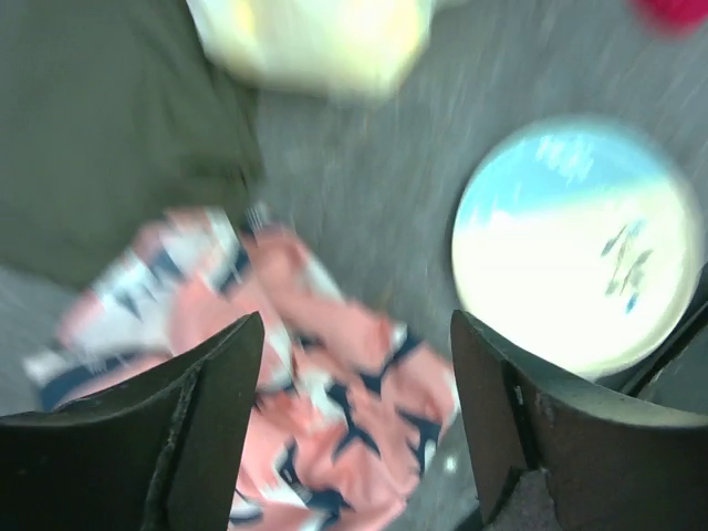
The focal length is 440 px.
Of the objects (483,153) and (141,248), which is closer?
(141,248)

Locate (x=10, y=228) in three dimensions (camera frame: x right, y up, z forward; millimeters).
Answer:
(-267, 29, 327)

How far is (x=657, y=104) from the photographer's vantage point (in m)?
0.377

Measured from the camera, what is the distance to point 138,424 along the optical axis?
0.217 feet

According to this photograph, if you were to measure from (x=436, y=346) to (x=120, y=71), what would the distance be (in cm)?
33.8

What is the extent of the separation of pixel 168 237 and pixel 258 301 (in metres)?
0.078

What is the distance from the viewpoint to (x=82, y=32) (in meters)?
0.334

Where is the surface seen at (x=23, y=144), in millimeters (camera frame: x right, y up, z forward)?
(-254, 92, 324)

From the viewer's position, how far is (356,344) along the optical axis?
33.3cm

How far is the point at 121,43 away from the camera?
34.1cm

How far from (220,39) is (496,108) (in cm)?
22.8

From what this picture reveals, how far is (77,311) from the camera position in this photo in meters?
0.326

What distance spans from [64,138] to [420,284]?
302mm

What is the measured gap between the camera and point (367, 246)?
1.210ft

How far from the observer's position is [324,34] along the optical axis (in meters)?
0.281

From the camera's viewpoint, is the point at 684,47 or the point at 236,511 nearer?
the point at 236,511

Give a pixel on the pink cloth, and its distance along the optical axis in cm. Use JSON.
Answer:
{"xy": [332, 388], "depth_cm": 33.3}
